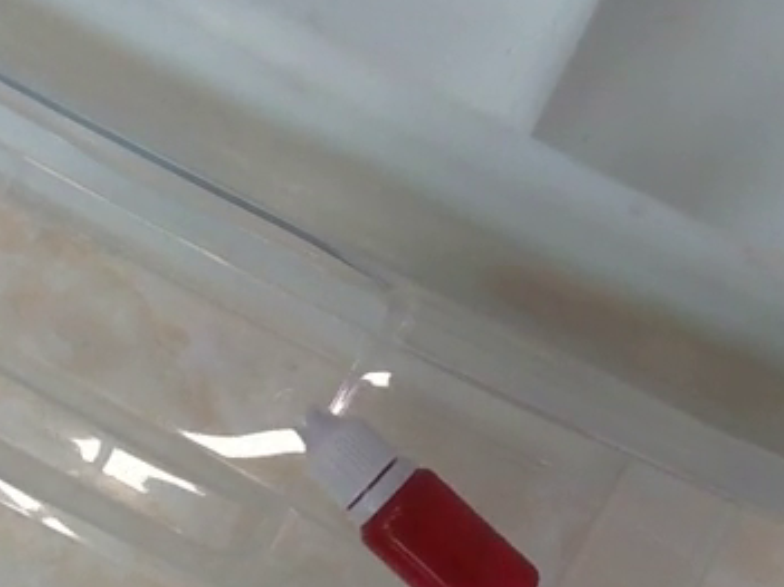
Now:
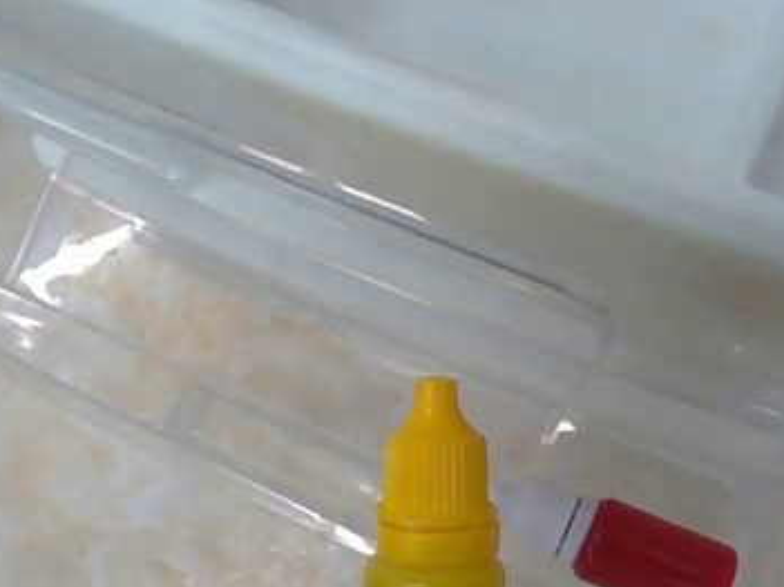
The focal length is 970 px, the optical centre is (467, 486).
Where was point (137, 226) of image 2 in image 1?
out of view
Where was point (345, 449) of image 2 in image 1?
[118, 392]
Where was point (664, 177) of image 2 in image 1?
[407, 109]
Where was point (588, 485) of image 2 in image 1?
[393, 453]
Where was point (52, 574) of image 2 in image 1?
out of view
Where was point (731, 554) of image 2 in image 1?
[531, 556]
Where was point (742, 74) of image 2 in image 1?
out of view
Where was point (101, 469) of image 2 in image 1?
out of view
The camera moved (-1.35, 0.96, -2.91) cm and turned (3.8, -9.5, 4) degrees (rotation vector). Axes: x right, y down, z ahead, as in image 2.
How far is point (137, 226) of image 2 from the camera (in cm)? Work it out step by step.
Same point in image 1: out of view, so can't triangulate
Depth by eye: about 32.3 cm
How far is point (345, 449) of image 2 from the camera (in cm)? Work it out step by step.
Same point in image 1: (118, 392)
Lens distortion: small
Corrected for the turn = (118, 392) rotated by (-3.8, 9.5, -4) degrees = (289, 477)
Shift in x = 289 - 345 = -56 px
Pixels from centre = 289 - 467 = -178 px
Depth = (focal length * move right - pixels from centre * move ahead) / shift = (970 * (-1.35) - (-178) * (-2.91)) / (-56) = (-1309.5 - 517.98) / (-56) = -1827.48 / (-56) = 32.6 cm
